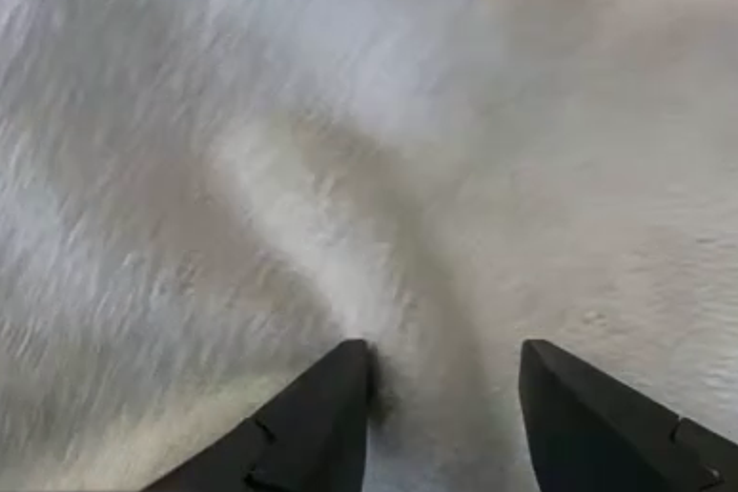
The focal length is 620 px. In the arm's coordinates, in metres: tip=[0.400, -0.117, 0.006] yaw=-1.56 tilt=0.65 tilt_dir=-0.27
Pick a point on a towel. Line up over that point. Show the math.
Towel: at (246, 136)
Going straight down, the gripper lands at: (440, 375)
Offset right in the picture ≈ -0.039 m
Offset up in the picture ≈ 0.047 m
Picture right, in the arm's axes = (cos(yaw), sin(yaw)) = (cos(-1.56), sin(-1.56)) = (0.011, -1.000)
Picture up, in the arm's axes = (-sin(yaw), cos(yaw)) = (1.000, 0.011)
Move = offset right × picture right + offset up × picture up = -0.039 × (0.011, -1.000) + 0.047 × (1.000, 0.011) = (0.047, 0.040) m
Goal = tip + move = (0.400, -0.117) + (0.047, 0.040) = (0.447, -0.077) m
Distance to move = √(0.047² + 0.040²) = 0.062 m
Lined up already (within 0.02 m)? 0.062 ≥ 0.02, so no
